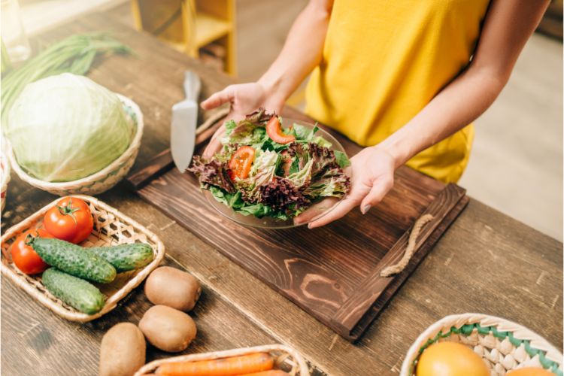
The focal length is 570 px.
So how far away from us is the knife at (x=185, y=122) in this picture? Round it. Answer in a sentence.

Along the camera's viewing axis, the knife at (x=185, y=122) is 94 centimetres out.

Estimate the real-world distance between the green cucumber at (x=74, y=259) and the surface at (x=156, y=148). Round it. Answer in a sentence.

In the real scene, the green cucumber at (x=74, y=259) and the surface at (x=156, y=148) are separated by 28 centimetres, point to point.

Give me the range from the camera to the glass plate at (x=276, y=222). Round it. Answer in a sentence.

The z-distance from the camera to the glass plate at (x=276, y=222) is 76 centimetres.

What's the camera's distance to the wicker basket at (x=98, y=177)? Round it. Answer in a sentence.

In this image, the depth of the wicker basket at (x=98, y=177) is roughly 79 centimetres.

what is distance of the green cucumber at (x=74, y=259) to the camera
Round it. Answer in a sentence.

The green cucumber at (x=74, y=259) is at a depth of 69 centimetres.

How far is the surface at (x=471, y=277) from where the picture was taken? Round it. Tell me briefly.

The surface at (x=471, y=277) is at a depth of 77 centimetres.

